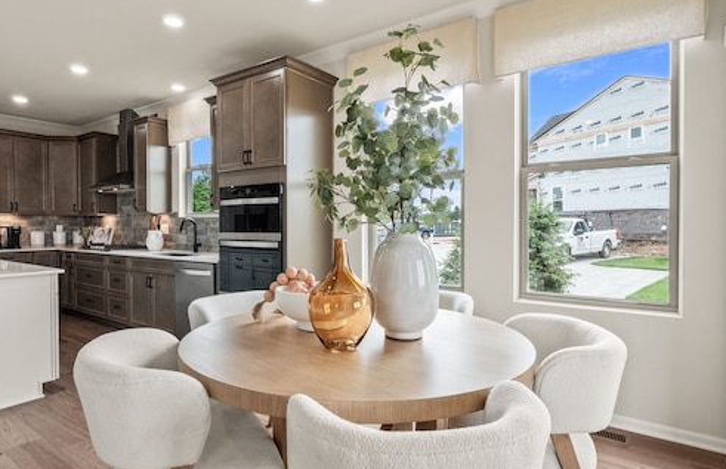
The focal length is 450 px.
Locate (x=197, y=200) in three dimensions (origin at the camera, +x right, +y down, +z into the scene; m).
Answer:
(-1.89, -0.38, 5.03)

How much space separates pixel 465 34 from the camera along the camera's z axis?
3023 millimetres

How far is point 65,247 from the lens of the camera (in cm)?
593

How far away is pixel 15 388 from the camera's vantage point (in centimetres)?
280

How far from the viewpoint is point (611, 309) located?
8.70ft

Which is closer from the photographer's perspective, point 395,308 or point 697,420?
point 395,308

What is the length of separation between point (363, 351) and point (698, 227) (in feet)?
6.65

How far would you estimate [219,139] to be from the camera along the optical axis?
3.79 meters

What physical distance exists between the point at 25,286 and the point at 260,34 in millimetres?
2427

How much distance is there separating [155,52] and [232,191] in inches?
52.4

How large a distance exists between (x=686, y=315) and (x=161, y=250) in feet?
15.8

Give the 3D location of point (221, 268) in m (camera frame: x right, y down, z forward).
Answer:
(-1.24, 0.30, 3.84)

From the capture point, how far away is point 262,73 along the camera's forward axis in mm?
3493

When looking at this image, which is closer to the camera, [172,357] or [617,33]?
[172,357]

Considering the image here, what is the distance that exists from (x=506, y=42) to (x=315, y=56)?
5.39 ft

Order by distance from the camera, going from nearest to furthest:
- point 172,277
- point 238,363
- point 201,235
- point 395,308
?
point 238,363, point 395,308, point 172,277, point 201,235

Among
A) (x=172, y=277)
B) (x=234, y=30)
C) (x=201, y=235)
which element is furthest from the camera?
(x=201, y=235)

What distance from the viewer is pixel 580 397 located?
1344mm

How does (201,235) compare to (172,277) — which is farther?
(201,235)

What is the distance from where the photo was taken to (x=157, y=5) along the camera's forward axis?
2922mm

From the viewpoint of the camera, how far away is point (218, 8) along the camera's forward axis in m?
2.98

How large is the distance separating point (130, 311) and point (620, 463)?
14.5ft

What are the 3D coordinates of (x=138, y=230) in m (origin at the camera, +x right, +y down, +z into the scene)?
(-2.95, -0.06, 5.74)
